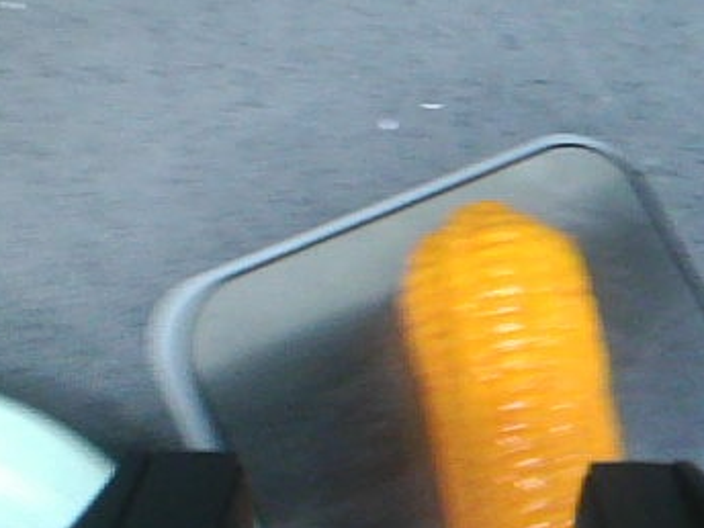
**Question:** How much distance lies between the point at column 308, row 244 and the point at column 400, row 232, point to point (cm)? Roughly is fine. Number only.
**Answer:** 3

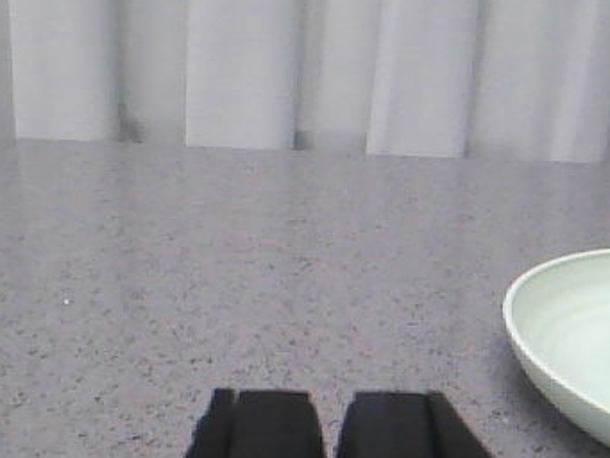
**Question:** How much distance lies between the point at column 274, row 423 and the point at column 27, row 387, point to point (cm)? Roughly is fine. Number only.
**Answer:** 26

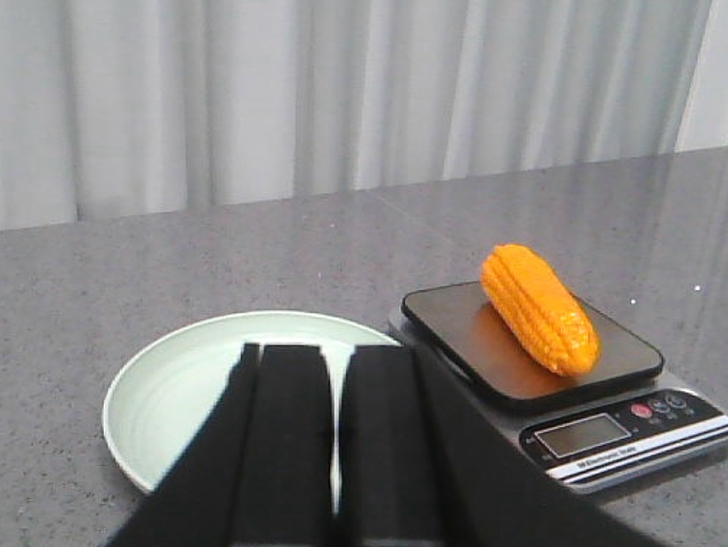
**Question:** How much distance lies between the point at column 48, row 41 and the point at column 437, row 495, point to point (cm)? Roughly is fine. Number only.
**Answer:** 68

